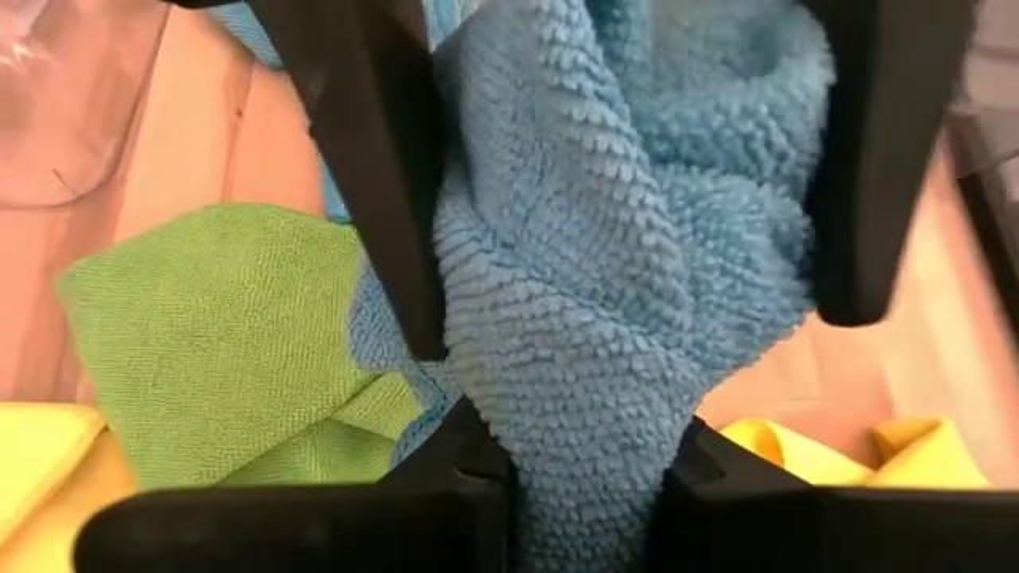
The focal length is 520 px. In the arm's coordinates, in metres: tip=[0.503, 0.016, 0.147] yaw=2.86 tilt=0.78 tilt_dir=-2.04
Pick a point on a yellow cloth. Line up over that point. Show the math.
Yellow cloth: at (929, 462)
Going straight down, the gripper lands at: (563, 375)
Gap right in the picture ≈ 0.230 m
Gap up in the picture ≈ -0.004 m
Picture right, in the arm's axes = (cos(yaw), sin(yaw)) = (cos(2.86), sin(2.86)) = (-0.961, 0.278)
Picture up, in the arm's axes = (-sin(yaw), cos(yaw)) = (-0.278, -0.961)
Move = gap right × picture right + gap up × picture up = 0.230 × (-0.961, 0.278) + (-0.004) × (-0.278, -0.961) = (-0.220, 0.068) m
New position = tip + move = (0.503, 0.016) + (-0.220, 0.068) = (0.283, 0.084) m
Distance to move = √((-0.220)² + 0.068²) = 0.230 m
Lined up before moving (within 0.02 m)? 0.230 ≥ 0.02, so no
